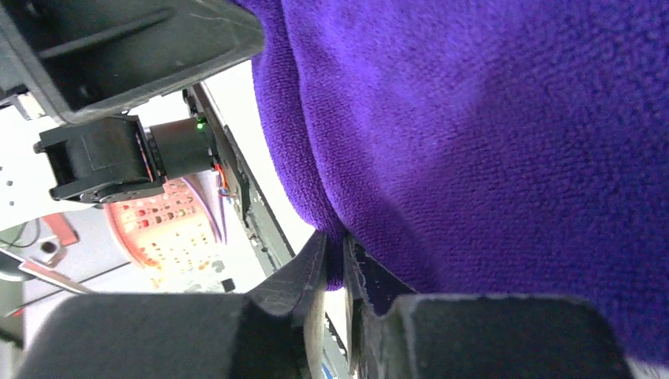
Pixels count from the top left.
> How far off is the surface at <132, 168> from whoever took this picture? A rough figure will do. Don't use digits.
Thirty-three centimetres
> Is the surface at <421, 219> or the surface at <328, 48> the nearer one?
The surface at <421, 219>
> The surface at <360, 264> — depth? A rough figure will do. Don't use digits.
Ten centimetres
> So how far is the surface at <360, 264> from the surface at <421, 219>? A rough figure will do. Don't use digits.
Two centimetres
